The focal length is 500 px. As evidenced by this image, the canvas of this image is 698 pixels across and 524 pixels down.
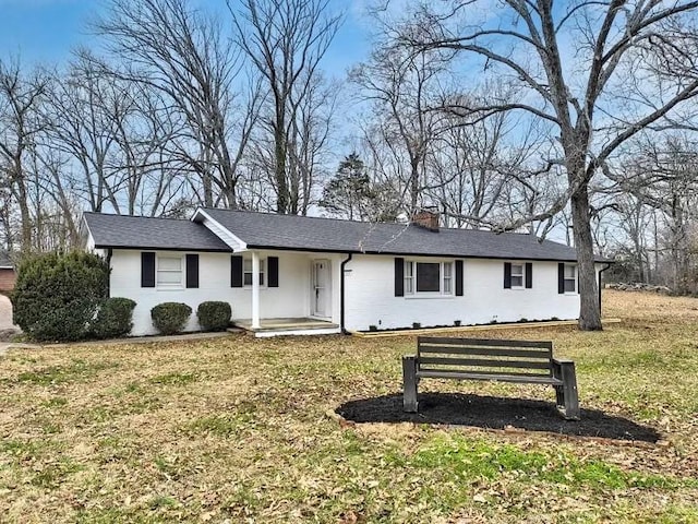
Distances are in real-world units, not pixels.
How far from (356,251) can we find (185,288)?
5362mm

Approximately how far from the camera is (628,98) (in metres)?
13.2

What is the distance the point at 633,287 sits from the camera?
3722cm

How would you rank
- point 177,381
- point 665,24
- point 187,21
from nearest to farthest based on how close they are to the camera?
point 177,381, point 665,24, point 187,21

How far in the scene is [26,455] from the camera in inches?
199

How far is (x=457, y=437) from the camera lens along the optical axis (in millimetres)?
5293

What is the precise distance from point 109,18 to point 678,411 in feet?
99.2

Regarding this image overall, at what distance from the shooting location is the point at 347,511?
378cm

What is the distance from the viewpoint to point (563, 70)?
53.5 ft

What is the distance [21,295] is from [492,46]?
16.2 metres

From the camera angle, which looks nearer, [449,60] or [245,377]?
[245,377]

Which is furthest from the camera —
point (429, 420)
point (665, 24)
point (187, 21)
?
point (187, 21)

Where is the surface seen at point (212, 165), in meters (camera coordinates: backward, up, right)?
(-29.03, 5.60, -7.94)

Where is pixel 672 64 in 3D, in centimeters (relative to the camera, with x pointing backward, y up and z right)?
(-1194, 470, 771)

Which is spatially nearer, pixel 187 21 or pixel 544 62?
pixel 544 62

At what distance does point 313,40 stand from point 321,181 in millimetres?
8576

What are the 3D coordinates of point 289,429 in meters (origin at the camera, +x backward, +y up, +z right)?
(-5.79, -1.94, -0.69)

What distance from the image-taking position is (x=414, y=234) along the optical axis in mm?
19219

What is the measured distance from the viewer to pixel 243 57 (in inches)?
1209

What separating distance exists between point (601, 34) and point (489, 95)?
382 inches

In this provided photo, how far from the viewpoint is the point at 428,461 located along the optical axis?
15.3ft

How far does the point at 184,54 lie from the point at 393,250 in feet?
65.7

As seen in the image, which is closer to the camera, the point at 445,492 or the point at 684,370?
the point at 445,492
